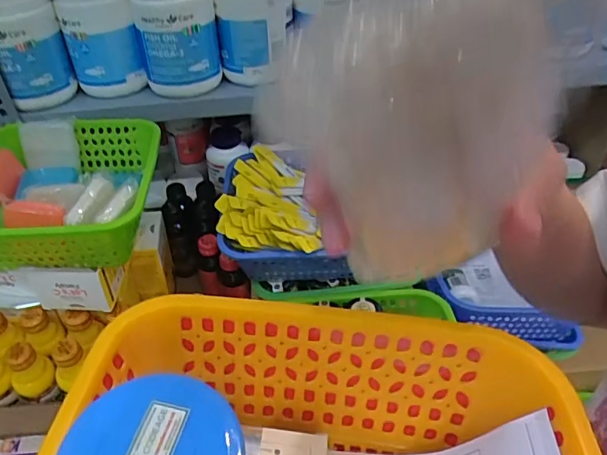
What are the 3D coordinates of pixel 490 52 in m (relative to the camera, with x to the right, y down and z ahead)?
(0.254, -0.239, 0.694)

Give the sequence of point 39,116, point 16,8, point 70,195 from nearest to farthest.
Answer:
1. point 70,195
2. point 16,8
3. point 39,116

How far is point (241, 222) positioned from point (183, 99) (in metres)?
0.198

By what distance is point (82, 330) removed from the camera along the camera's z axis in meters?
0.525

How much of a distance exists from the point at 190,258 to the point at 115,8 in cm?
34.7

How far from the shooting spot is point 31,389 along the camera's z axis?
1.644 ft

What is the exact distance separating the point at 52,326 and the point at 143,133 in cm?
24.1

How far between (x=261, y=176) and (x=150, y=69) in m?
0.204

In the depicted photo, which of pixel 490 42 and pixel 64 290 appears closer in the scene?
pixel 64 290

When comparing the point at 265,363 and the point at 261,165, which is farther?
the point at 261,165

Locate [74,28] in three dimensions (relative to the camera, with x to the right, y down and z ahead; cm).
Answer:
(-28.9, -25.1, 59.9)

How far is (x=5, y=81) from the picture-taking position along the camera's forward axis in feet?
1.953

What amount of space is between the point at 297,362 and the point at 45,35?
558 mm

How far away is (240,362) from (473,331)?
122 mm

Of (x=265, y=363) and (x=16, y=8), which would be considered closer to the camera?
(x=265, y=363)

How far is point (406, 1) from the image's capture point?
2.285 ft

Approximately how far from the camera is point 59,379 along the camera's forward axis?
1.640 ft

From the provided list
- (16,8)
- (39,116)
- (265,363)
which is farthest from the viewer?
(39,116)

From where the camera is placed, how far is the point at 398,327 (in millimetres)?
254

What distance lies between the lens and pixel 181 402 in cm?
17.8

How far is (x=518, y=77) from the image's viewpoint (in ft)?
2.424

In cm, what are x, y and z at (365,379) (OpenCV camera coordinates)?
(3.3, 8.1, 26.7)

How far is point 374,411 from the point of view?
0.277 metres
